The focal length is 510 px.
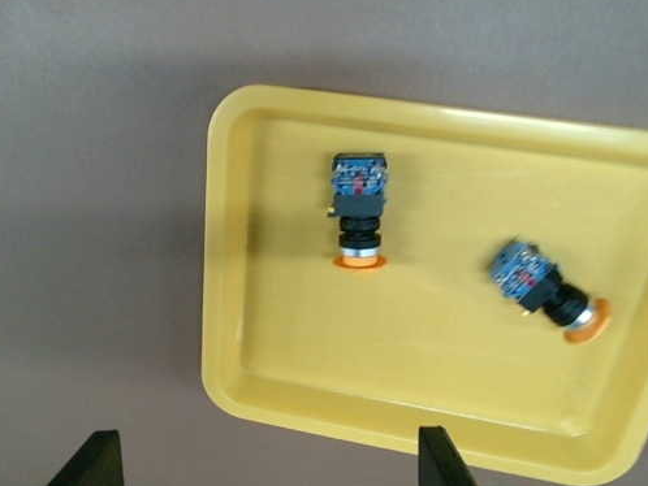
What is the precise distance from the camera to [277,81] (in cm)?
34.0

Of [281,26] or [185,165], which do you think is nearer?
[281,26]

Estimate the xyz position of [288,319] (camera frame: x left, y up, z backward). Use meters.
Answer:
(0.029, -0.061, -0.402)

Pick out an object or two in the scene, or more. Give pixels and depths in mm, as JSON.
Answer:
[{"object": "tray", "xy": [444, 356], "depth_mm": 392}]

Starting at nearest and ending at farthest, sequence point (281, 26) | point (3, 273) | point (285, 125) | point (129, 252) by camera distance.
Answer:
1. point (281, 26)
2. point (285, 125)
3. point (129, 252)
4. point (3, 273)

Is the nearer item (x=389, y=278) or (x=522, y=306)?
(x=522, y=306)

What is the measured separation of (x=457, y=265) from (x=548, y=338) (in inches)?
3.49

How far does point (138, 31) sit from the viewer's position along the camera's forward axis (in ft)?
1.122

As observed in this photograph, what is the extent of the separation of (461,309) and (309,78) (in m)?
0.198

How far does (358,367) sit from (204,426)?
0.158 metres

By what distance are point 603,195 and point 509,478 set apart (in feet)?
0.800

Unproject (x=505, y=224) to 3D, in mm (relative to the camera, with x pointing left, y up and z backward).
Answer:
(-124, 13, -350)

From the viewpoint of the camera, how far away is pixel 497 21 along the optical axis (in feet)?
1.013

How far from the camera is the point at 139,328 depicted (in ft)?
1.396

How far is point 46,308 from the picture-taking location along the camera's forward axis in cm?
43.4

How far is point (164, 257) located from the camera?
399mm

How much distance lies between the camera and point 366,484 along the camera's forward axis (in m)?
0.444

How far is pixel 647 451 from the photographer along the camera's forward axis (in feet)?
1.282
